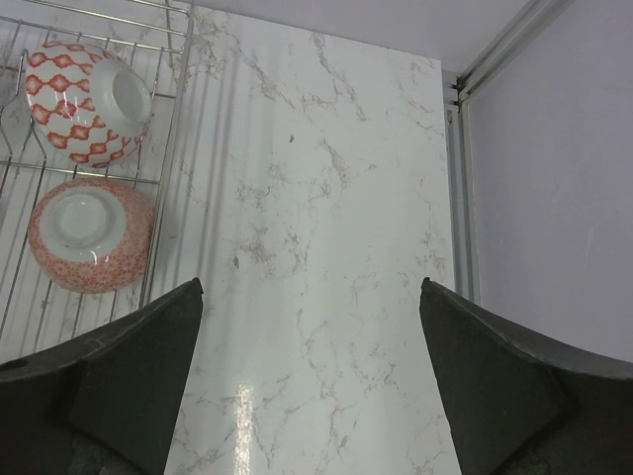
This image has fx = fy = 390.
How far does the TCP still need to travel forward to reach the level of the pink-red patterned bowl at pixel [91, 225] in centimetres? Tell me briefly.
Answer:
14.4 cm forward.
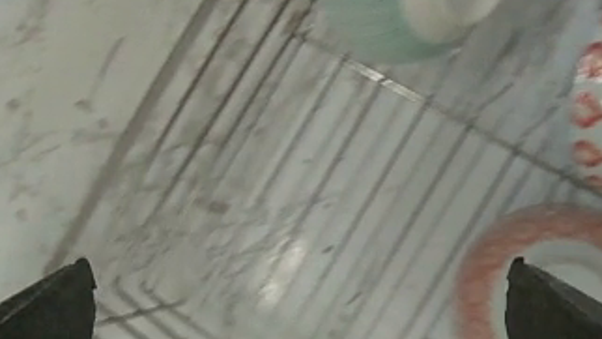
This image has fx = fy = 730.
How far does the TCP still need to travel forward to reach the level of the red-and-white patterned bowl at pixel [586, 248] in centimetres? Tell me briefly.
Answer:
12.8 cm forward.
